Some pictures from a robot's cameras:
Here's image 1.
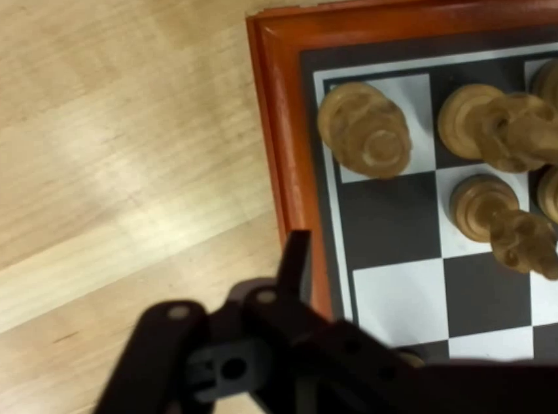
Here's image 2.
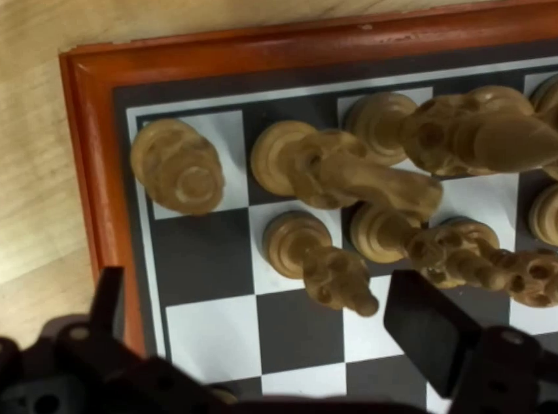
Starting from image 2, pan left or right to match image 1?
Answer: left
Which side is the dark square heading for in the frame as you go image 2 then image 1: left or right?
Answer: right
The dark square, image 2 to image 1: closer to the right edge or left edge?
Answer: right edge
